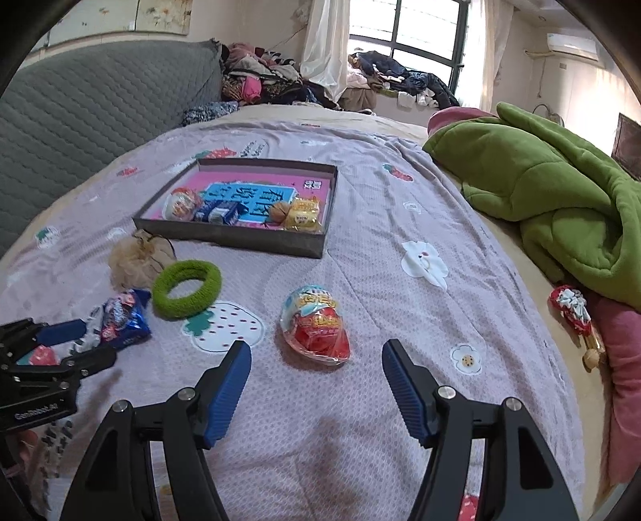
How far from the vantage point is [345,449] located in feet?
0.473

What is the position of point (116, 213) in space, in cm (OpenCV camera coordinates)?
(-38.1, -12.6, 33.6)

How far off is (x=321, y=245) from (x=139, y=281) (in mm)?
219

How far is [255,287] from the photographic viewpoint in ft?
0.835

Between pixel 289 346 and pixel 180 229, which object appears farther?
pixel 180 229

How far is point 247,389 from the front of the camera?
0.559ft

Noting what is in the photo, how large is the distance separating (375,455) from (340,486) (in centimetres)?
3.4

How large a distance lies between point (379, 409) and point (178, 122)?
1.447m

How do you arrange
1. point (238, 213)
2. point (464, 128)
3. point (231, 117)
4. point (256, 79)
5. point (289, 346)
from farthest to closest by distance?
point (256, 79) → point (231, 117) → point (464, 128) → point (238, 213) → point (289, 346)

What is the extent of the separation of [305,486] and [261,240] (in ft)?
0.862

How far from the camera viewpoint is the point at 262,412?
0.523ft

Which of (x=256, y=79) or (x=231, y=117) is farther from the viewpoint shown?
(x=256, y=79)

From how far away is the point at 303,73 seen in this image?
64.89 inches

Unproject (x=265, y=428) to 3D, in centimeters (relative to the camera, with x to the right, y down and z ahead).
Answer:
(-3.8, 10.6, 15.1)

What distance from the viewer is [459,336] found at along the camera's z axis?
0.711 feet

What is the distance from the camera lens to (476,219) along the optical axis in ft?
1.332

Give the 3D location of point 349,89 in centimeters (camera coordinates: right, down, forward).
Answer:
(31.8, -192.0, 190.8)

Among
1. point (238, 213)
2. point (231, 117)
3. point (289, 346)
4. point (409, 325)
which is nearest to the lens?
point (289, 346)

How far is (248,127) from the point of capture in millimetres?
727

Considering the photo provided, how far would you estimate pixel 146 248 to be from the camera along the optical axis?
24.0 cm

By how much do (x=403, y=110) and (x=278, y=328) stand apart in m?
2.843

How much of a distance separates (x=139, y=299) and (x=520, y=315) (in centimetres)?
44.9

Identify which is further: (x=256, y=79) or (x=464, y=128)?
(x=256, y=79)
